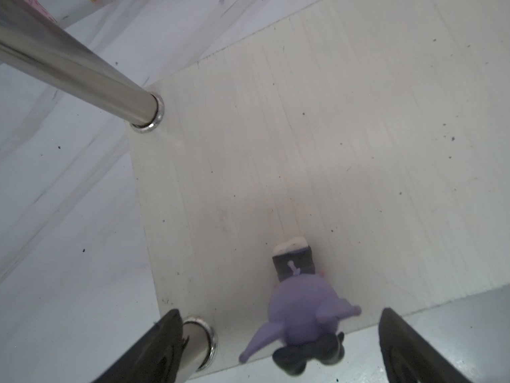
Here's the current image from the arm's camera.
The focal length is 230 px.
end effector tip to the chrome leg seen at x=199, y=344 distance: 6.8 centimeters
